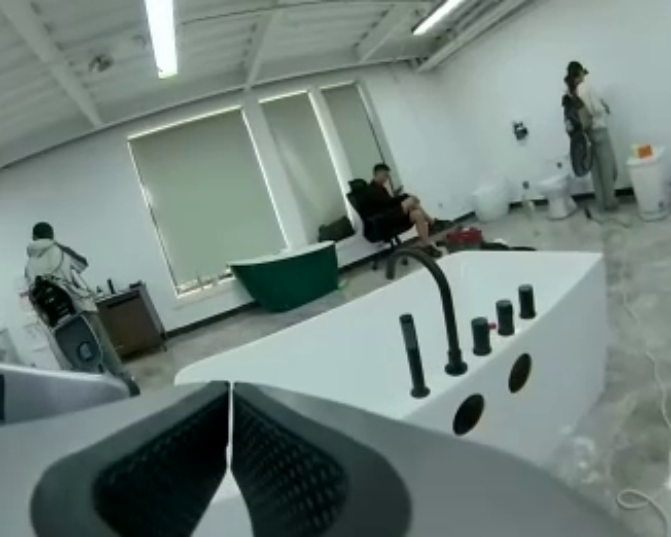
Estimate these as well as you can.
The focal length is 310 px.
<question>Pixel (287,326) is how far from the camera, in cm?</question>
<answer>320.8 centimetres</answer>
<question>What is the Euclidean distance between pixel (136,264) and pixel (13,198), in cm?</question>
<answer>190.4 centimetres</answer>
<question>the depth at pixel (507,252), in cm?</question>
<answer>151.6 centimetres</answer>
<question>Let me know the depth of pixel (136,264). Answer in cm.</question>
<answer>326.3 centimetres</answer>
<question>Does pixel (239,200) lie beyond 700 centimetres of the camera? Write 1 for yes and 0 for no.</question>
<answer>0</answer>
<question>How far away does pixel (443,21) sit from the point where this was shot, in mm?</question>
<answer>3953 millimetres</answer>
